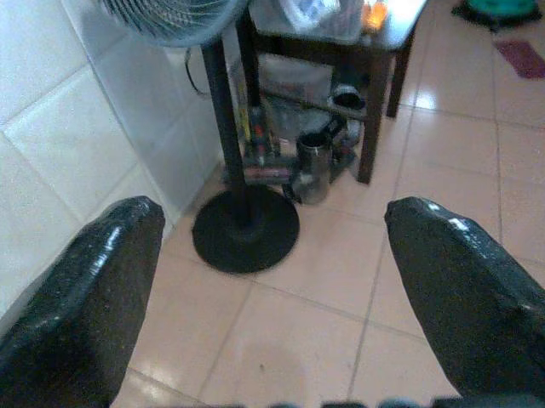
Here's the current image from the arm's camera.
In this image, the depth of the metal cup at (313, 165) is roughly 0.886 m.
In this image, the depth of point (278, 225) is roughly 0.918 m.
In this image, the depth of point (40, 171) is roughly 0.562 m.
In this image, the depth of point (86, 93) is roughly 0.601 m.
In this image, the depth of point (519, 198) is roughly 0.939 m.
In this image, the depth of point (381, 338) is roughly 0.757 m.
